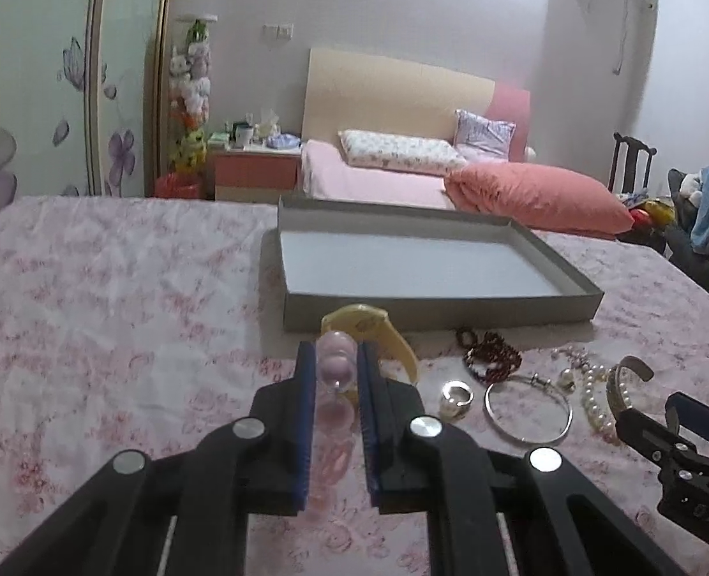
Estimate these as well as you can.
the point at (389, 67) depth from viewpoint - 2019 mm.
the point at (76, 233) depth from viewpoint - 368 mm.
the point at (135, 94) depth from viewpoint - 1567 mm.
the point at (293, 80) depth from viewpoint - 2026 mm.
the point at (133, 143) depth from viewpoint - 1673 mm.
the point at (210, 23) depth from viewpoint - 1686 mm.
